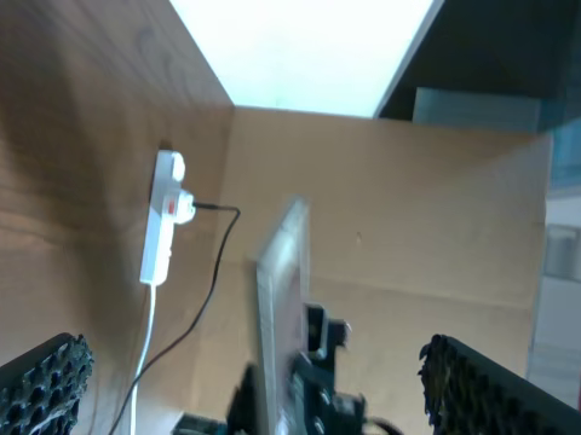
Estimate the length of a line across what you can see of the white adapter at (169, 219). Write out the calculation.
True size ≈ 20.8 cm
Edges: (161, 282), (179, 153)
Size in the image = √((179 - 161)² + (282 - 153)²) = 130 px
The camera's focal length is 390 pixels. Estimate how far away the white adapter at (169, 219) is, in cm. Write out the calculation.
Depth = focal length · true size / size in the image = 390 · 20.8 / 130 = 62.4 cm
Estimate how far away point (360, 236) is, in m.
0.959
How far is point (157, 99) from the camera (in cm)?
57.7
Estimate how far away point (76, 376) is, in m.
0.093
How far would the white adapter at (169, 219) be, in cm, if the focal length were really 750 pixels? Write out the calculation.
Depth = focal length · true size / size in the image = 750 · 20.8 / 130 = 120.0 cm
